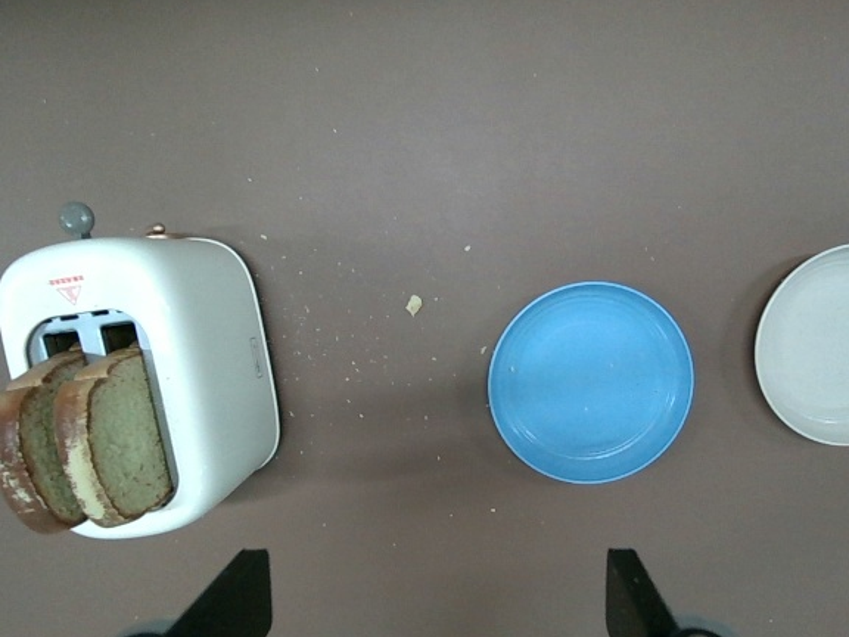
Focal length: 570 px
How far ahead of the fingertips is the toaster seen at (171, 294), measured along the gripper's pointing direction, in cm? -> Roughly 24.9 cm ahead of the tips.
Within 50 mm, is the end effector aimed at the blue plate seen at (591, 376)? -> No
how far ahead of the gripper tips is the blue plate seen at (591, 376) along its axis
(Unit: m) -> About 0.402 m.
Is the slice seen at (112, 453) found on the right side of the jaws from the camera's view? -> No
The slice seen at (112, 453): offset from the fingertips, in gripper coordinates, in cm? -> The fingertips will meet the slice seen at (112, 453) after a gripper-frame move of 22.3 cm left, 2.4 cm down and 19.6 cm forward.
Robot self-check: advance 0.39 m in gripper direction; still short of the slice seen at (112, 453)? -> No
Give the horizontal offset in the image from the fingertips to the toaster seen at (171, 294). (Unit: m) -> 0.208 m left to line up with the toaster seen at (171, 294).
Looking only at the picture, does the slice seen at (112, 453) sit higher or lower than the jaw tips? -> The slice seen at (112, 453) is higher in the picture.
